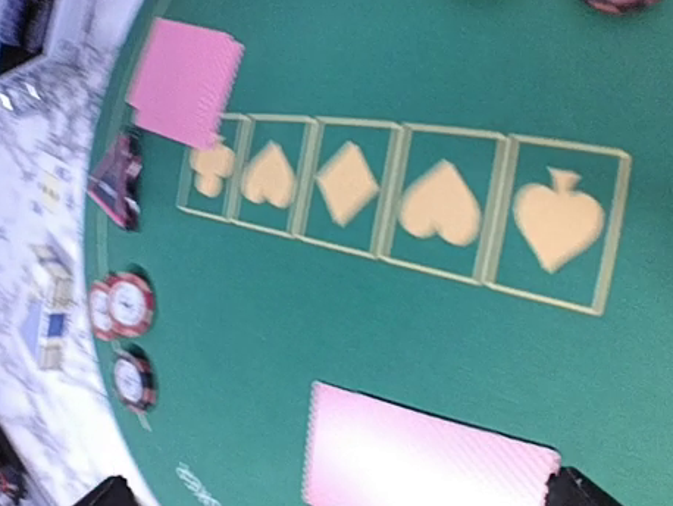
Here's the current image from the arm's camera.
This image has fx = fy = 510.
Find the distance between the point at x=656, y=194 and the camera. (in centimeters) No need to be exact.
14 centimeters

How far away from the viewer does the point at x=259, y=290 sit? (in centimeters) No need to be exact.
24 centimeters

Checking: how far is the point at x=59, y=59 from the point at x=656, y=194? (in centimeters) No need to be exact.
44 centimeters

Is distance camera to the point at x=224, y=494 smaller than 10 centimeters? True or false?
false

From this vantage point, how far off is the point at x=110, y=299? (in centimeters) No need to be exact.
31 centimeters

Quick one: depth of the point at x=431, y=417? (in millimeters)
189 millimeters

